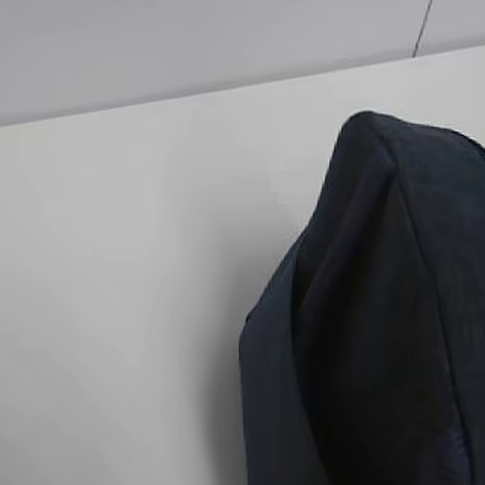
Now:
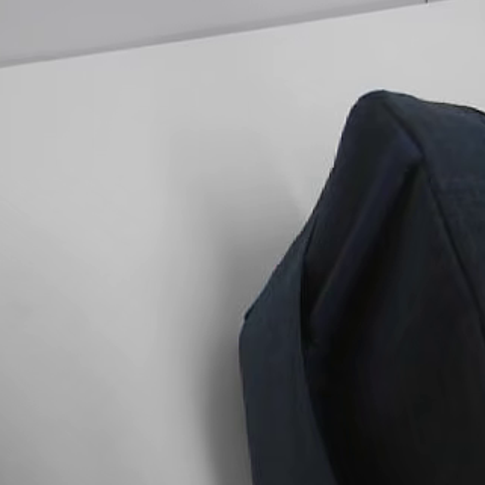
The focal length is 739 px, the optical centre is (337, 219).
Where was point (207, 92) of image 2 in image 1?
[205, 144]
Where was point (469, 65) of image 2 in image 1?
[456, 114]
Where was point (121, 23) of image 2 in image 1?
[122, 80]
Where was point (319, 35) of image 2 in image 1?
[312, 88]
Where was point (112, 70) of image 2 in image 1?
[113, 124]
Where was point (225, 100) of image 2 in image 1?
[222, 151]
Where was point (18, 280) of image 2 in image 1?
[21, 328]
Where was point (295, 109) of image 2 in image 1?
[289, 159]
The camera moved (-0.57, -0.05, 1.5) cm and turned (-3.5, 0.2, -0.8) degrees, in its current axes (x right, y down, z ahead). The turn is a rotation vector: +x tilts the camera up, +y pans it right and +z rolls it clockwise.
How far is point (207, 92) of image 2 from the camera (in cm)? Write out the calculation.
In image 1: (205, 144)
Lens distortion: small
Without the rotation = (205, 144) rotated by (3.5, -0.2, 0.8) degrees = (203, 96)
Disparity in x = 203 - 207 = -4 px, too small to triangulate
Estimated depth ~ 45.8 cm
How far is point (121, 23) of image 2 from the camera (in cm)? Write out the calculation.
In image 1: (122, 80)
Lens distortion: small
Without the rotation = (122, 80) rotated by (3.5, -0.2, 0.8) degrees = (119, 29)
Disparity in y = 29 - 23 = 6 px, too small to triangulate
Estimated depth ~ 46.9 cm
